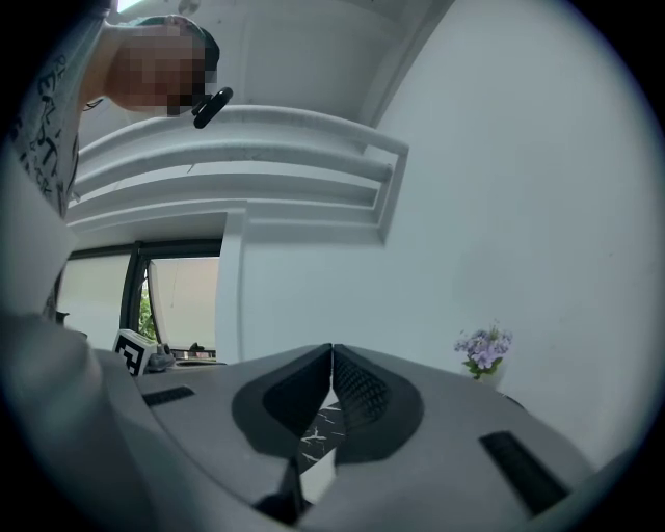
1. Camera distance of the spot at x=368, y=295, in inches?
36.9
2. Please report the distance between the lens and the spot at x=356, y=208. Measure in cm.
119.5
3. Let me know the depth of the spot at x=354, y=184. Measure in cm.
108.6
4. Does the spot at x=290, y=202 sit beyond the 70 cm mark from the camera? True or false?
True
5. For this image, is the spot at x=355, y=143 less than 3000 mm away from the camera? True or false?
True
